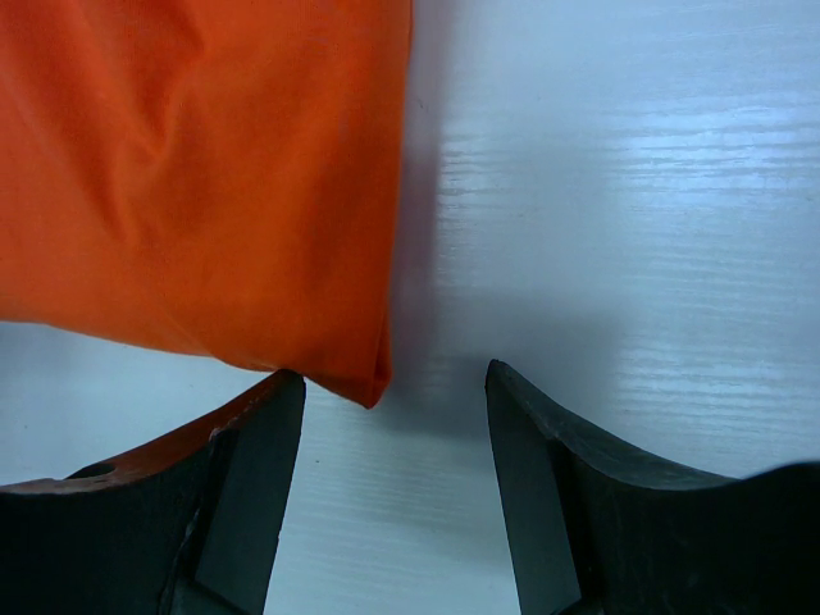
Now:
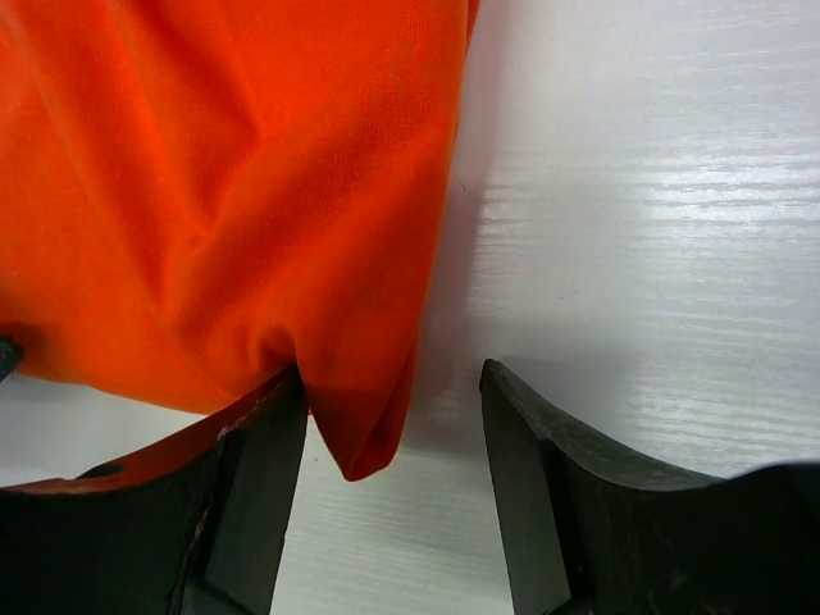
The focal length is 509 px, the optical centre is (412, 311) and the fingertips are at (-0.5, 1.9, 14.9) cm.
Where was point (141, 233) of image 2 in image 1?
[84, 153]
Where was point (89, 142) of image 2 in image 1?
[17, 52]
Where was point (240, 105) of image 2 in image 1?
[180, 11]
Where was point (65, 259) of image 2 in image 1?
[4, 184]
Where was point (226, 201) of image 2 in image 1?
[174, 116]
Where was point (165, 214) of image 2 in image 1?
[109, 132]
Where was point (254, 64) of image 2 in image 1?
out of view
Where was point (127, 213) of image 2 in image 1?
[67, 131]
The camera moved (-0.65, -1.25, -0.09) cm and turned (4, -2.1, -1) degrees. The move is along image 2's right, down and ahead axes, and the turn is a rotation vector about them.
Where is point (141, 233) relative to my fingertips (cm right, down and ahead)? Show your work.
In image 1: (84, 153)
Lens distortion: small
Corrected for the turn = (84, 153) rotated by (-4, 2.1, 1) degrees = (118, 189)
Parallax in y = 189 − 233 = -44 px
Pixels from centre = 189 − 311 = -122 px
Depth = (focal length × move down − pixels from centre × move ahead) / parallax = (509 × (-1.25) − (-122) × (-0.09)) / (-44) = (-636.25 − 10.98) / (-44) = -647.23 / (-44) = 14.7 cm
Right of the camera = (x − centre x) × depth / focal length = (141 − 412) × 14.7 / 509 = -7.8 cm
Down from the camera = (y − centre y) × depth / focal length = (233 − 311) × 14.7 / 509 = -2.3 cm
From the fingertips = (right, down, depth) − fingertips = (-7.8, -2.3, 14.7) − (-0.5, 1.9, 14.9) = (-7.3, -4.2, -0.2) cm
If I closed now, would that point be between the fingertips? no
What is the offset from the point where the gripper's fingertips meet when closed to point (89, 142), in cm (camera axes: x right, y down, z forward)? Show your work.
In image 1: (17, 52)
Lens distortion: small
Corrected for the turn = (17, 52) rotated by (-4, 2.1, 1) degrees = (62, 95)
Parallax in y = 95 − 142 = -47 px
Pixels from centre = 95 − 311 = -216 px
Depth = (focal length × move down − pixels from centre × move ahead) / parallax = (509 × (-1.25) − (-216) × (-0.09)) / (-47) = (-636.25 − 19.44) / (-47) = -655.69 / (-47) = 14.0 cm
Right of the camera ≈ -9.1 cm
Down from the camera ≈ -4.7 cm
From the fingertips = (right, down, depth) − fingertips = (-9.1, -4.7, 14.0) − (-0.5, 1.9, 14.9) = (-8.6, -6.6, -0.9) cm
If I closed now, would that point be between the fingertips? no
